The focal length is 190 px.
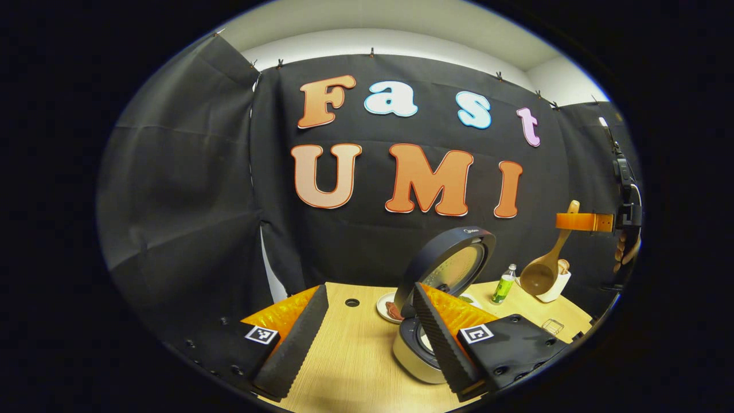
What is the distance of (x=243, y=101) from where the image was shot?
0.60m

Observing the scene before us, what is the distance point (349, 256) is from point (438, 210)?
0.47 meters

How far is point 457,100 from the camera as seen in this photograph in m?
0.64

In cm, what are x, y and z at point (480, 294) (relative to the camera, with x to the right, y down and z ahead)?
(51.6, 44.0, 63.8)

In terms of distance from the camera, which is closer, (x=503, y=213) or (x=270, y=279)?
(x=503, y=213)

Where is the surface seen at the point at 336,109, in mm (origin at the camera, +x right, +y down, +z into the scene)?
(-142, -506, 694)

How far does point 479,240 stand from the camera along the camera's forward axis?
0.29 m

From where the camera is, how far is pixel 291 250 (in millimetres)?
951

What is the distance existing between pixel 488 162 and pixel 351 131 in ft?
2.08

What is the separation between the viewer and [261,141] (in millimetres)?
751

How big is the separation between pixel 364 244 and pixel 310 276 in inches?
18.11

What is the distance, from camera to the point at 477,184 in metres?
0.70

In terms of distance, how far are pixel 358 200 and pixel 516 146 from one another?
2.842 ft

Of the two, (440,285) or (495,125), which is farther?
(495,125)

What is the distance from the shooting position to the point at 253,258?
0.77 meters

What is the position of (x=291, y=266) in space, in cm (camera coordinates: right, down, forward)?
(-45.2, 37.6, 96.0)

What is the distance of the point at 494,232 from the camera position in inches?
29.08

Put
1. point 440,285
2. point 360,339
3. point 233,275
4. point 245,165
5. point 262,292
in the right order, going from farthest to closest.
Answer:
point 262,292 > point 245,165 > point 233,275 > point 360,339 > point 440,285

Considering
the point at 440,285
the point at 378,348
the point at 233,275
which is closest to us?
the point at 440,285

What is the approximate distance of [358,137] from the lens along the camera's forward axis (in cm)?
70.8

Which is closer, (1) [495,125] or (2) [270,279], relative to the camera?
(1) [495,125]

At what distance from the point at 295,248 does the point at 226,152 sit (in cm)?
68.3

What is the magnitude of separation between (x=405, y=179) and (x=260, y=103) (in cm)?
88.9
